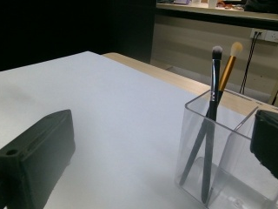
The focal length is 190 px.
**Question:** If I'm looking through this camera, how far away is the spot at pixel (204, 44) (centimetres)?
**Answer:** 143.7 centimetres.

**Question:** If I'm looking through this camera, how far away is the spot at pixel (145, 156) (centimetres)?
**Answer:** 24.2 centimetres.

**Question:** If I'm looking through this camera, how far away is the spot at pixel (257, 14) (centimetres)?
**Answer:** 107.6 centimetres.

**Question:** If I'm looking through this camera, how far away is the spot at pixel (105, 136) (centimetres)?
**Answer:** 27.5 centimetres.

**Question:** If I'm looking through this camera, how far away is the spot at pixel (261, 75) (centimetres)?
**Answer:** 125.8 centimetres.

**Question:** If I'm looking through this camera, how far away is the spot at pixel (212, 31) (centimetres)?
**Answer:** 135.7 centimetres.

